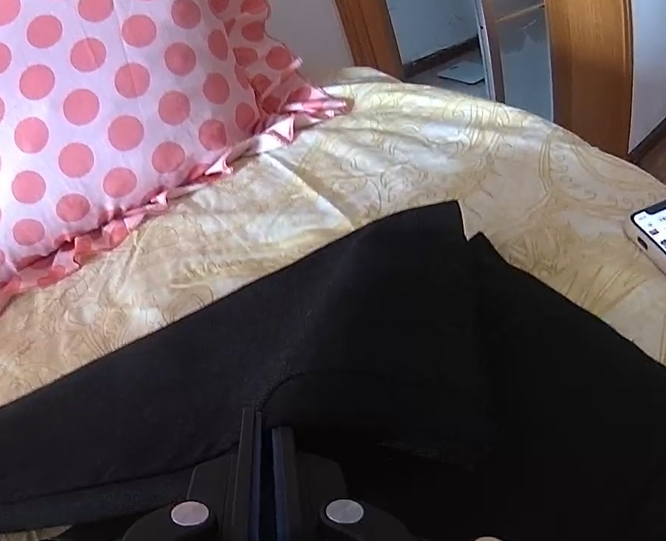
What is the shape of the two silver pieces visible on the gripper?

Round and flat

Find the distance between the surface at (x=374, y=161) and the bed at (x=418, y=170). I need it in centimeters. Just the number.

3.5

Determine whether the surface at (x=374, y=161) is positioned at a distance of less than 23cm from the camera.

No

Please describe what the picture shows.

The picture shows a black gripper over a dark piece of fabric lying on a patterned cream and gold cover, with a pink pillow and part of a phone nearby.

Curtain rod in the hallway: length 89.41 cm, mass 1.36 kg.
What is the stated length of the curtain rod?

The stated length of the curtain rod is 89.41 cm.

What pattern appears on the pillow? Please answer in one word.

Dots

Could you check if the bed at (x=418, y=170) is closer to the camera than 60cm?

Yes

